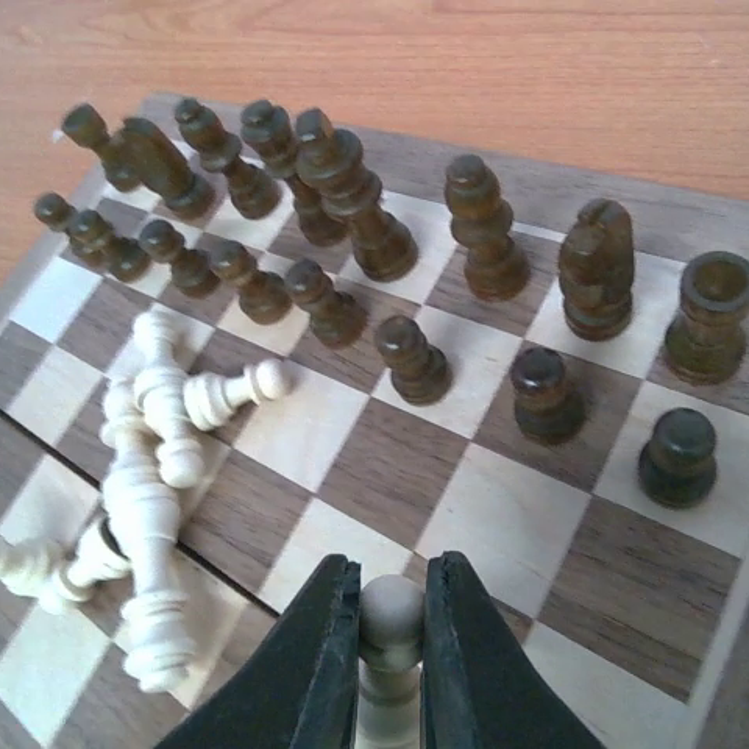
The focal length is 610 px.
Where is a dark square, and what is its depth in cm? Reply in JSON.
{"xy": [387, 476], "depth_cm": 15.2}
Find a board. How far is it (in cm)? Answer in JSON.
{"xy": [628, 596], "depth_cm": 12.3}
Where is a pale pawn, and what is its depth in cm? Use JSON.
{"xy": [159, 383], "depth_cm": 16.9}
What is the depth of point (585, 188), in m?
0.169
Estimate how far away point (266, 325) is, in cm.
18.6
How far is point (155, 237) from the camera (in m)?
0.180
